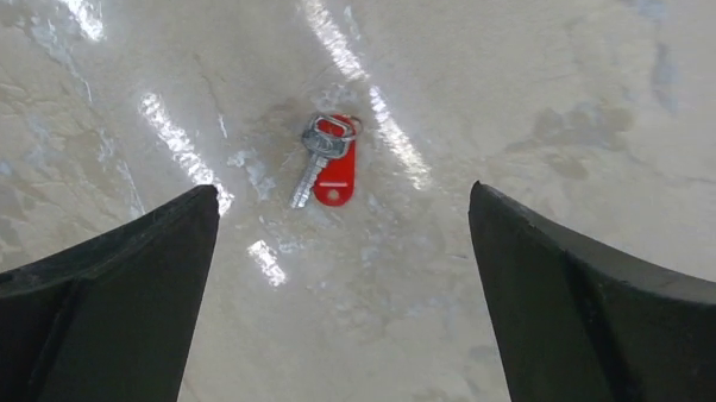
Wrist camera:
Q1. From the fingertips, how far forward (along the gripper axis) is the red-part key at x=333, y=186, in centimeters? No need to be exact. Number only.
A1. 6

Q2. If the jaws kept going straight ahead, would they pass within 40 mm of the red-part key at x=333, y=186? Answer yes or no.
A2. No.

